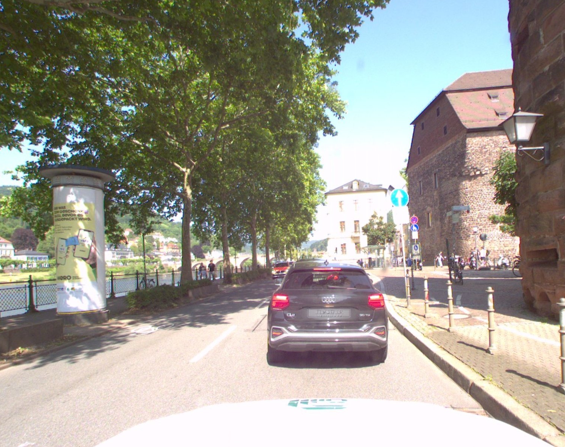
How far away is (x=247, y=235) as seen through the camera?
4979 centimetres

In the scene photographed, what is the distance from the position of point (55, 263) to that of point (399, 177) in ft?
33.3

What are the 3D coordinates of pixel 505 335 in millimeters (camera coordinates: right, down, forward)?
(3591, 1764, 5447)

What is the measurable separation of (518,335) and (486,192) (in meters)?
36.5

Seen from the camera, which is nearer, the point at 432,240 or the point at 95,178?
the point at 95,178

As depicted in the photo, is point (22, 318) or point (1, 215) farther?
point (1, 215)

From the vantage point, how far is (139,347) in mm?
7140

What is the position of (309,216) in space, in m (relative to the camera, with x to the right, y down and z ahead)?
(3.29, -0.72, 43.41)

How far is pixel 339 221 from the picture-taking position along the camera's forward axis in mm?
68778

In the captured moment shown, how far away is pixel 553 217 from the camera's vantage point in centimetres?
618

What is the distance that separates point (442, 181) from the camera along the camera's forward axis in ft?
143

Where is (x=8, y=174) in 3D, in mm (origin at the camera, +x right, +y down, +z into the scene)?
(-13632, -2290, 19955)

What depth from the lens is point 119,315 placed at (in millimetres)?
12031

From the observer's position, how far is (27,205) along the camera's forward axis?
1980 cm

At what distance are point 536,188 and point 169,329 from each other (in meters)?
8.60

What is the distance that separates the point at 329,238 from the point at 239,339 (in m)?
62.7

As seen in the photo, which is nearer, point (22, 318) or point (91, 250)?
point (91, 250)

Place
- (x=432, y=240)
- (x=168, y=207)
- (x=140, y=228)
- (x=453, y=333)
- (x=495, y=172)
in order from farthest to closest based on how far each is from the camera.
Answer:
(x=432, y=240) > (x=168, y=207) > (x=140, y=228) > (x=495, y=172) > (x=453, y=333)

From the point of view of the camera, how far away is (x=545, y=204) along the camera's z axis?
6.34m

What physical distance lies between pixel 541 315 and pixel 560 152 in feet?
10.1

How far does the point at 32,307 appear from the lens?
13248mm

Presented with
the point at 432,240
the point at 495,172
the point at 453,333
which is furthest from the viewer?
the point at 432,240

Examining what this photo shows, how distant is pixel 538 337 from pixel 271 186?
25944 mm
